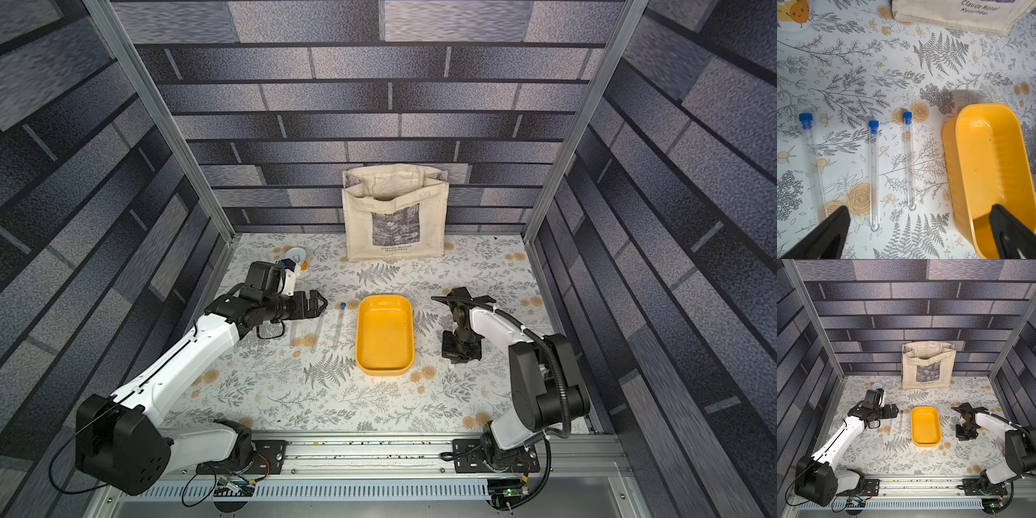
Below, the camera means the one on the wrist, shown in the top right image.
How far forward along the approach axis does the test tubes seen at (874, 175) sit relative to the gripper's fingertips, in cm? 11.6 centimeters.
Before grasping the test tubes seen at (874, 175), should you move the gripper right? Nope.
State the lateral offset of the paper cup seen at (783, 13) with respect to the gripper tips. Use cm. Left 18.1 centimeters.
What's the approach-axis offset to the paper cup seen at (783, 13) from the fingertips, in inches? 7.0 inches.
